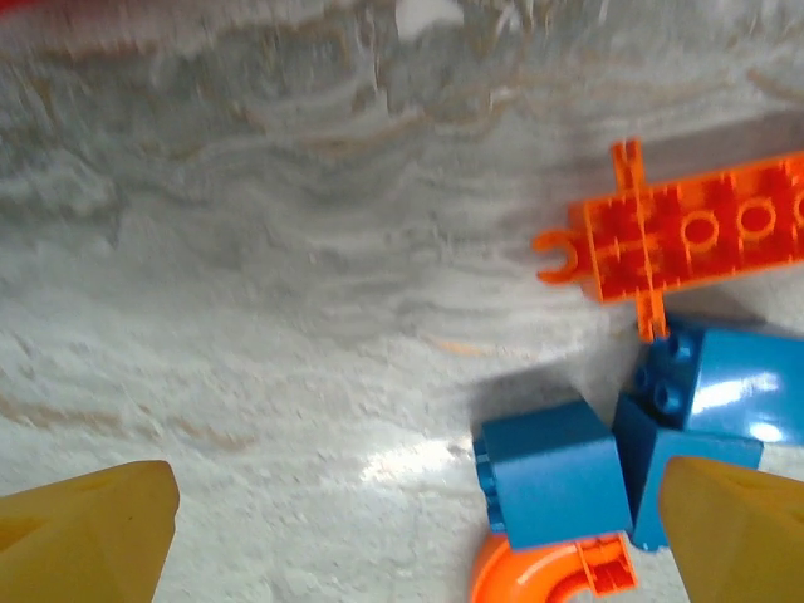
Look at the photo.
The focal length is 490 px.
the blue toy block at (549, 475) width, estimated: 4.1 cm
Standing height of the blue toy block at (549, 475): 3.3 cm
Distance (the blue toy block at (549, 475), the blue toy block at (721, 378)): 5.7 cm
